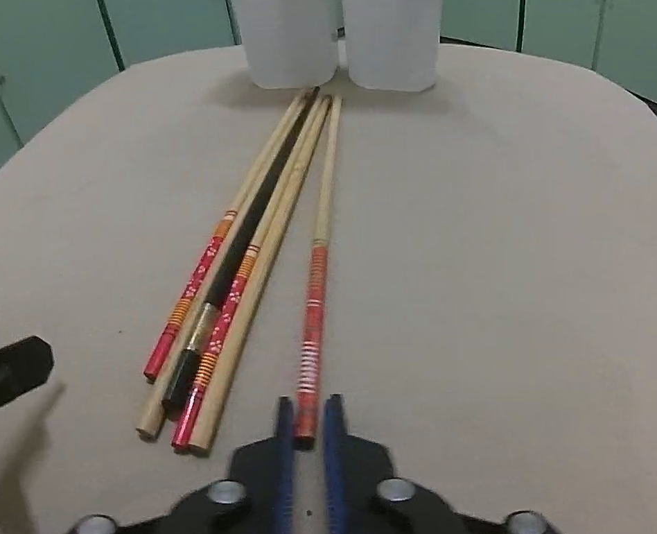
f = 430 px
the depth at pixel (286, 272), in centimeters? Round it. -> 17 cm.
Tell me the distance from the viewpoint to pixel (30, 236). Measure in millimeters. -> 212 mm.
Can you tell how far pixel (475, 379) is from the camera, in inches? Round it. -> 5 in.
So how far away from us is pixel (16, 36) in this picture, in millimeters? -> 863 mm.
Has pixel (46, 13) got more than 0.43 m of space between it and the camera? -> Yes.
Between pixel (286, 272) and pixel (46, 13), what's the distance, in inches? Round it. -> 53 in.
